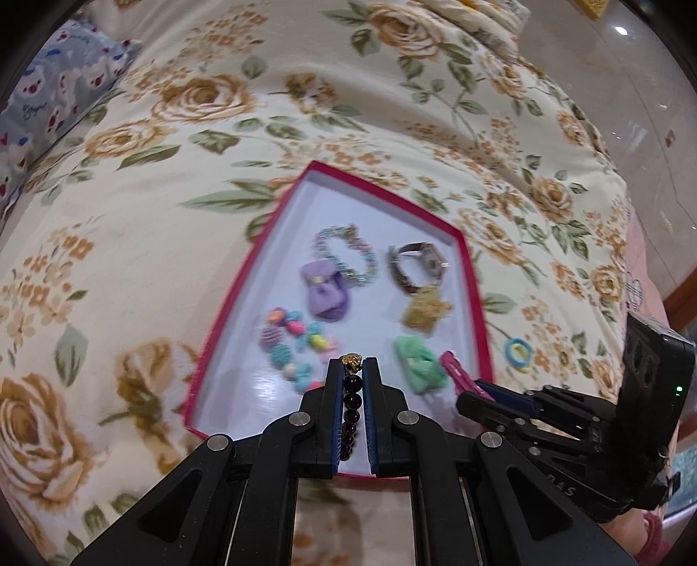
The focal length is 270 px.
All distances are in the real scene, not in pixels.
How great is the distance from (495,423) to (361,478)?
0.293 ft

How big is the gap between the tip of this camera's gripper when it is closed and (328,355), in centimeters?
5.7

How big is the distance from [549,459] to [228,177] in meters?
0.362

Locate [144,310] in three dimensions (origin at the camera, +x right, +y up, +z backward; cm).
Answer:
(-15.4, -0.9, -15.4)

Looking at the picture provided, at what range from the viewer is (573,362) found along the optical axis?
30.5cm

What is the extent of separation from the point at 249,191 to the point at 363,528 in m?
0.300

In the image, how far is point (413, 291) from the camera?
0.254 metres

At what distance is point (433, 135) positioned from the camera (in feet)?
1.565

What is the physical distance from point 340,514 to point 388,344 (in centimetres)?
13.4

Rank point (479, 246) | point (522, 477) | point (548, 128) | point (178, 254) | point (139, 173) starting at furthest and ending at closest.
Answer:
point (548, 128) → point (479, 246) → point (139, 173) → point (178, 254) → point (522, 477)

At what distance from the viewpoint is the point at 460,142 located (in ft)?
1.589

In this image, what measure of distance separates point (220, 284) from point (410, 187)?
311 mm

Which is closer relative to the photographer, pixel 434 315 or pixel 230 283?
pixel 230 283

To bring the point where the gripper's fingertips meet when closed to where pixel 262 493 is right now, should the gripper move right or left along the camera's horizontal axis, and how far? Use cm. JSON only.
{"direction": "left", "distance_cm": 2.0}

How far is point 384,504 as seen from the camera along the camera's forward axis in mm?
133

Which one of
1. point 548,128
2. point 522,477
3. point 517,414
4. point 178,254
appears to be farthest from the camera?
point 548,128

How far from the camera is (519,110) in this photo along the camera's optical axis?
43.8cm

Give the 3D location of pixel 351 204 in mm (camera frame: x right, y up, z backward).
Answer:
(-2, 107, -295)

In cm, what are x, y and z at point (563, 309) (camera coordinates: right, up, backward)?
(37.8, -2.0, -37.4)

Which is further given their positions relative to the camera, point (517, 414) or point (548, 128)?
point (548, 128)

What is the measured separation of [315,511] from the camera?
117mm

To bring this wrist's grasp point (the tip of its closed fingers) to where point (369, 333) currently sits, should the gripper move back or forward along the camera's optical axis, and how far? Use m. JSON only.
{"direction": "forward", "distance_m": 0.081}

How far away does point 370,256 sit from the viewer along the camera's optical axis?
0.259 metres

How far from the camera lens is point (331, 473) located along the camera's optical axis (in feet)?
0.205

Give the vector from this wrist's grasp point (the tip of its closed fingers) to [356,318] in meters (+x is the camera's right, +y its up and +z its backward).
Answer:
(0.003, 0.019, -0.085)

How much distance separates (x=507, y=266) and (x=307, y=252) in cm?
30.5

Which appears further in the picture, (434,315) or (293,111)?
(293,111)
